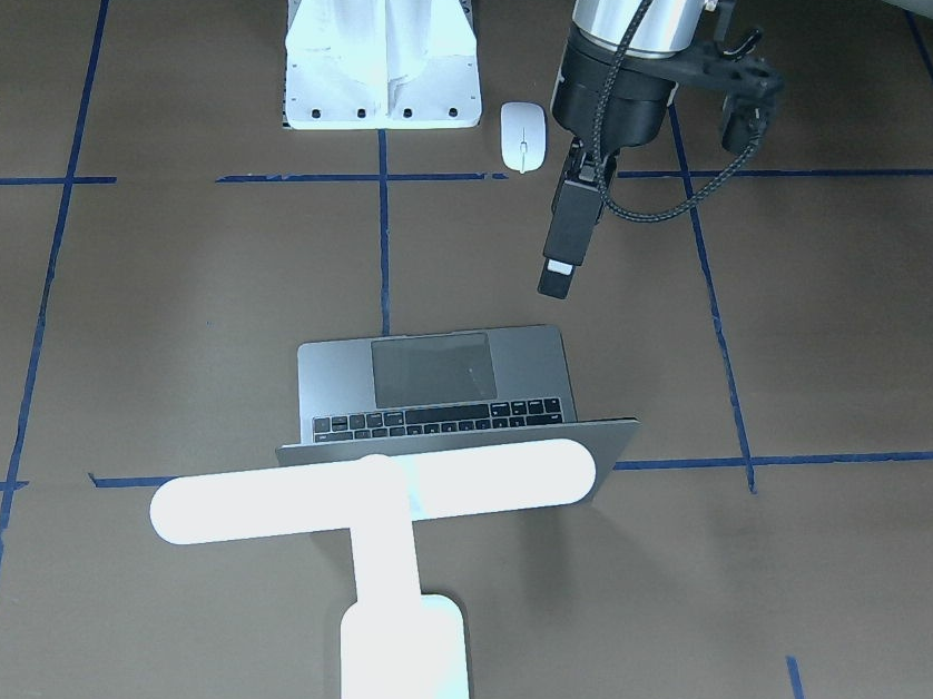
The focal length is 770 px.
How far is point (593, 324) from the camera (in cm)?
92.3
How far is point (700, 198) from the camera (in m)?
1.01
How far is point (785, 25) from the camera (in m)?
1.14
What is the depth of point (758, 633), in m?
0.78
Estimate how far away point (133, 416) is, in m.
0.85
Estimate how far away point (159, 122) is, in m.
1.02
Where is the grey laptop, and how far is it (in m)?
(365, 397), 0.860 m
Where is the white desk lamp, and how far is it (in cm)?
(408, 656), 43.5 cm
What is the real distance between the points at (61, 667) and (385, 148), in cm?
70.8
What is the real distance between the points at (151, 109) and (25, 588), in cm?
62.2
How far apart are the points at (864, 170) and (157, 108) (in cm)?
95.3
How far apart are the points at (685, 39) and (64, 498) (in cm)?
72.5
